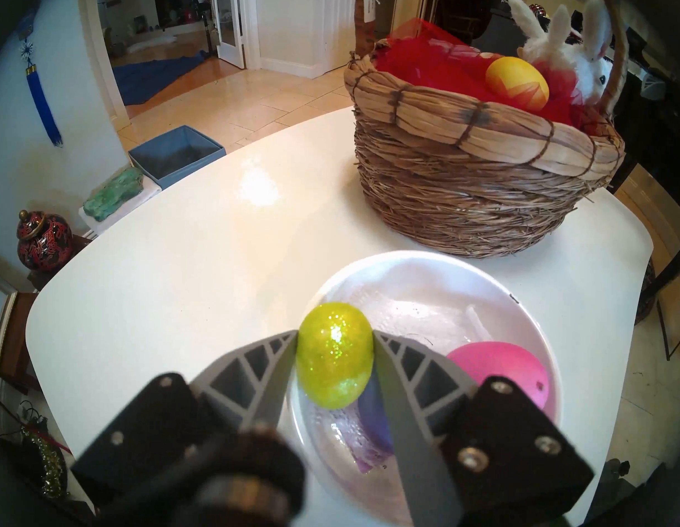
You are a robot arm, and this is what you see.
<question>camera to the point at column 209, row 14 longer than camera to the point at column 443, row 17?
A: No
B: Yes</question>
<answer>A: No</answer>
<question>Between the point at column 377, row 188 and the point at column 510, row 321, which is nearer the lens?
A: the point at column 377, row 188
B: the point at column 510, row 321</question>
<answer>B: the point at column 510, row 321</answer>
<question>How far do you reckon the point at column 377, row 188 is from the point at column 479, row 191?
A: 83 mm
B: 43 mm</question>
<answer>A: 83 mm</answer>
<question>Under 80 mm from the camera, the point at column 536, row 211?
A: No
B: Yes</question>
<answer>A: No</answer>
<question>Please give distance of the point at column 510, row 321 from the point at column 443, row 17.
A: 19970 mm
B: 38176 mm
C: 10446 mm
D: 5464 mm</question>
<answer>D: 5464 mm</answer>
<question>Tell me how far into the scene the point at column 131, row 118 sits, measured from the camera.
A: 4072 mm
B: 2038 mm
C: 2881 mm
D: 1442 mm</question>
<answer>B: 2038 mm</answer>
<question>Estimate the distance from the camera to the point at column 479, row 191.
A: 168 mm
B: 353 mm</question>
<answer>A: 168 mm</answer>
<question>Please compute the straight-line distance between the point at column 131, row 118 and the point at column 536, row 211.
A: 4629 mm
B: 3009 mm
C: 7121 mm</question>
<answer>B: 3009 mm</answer>
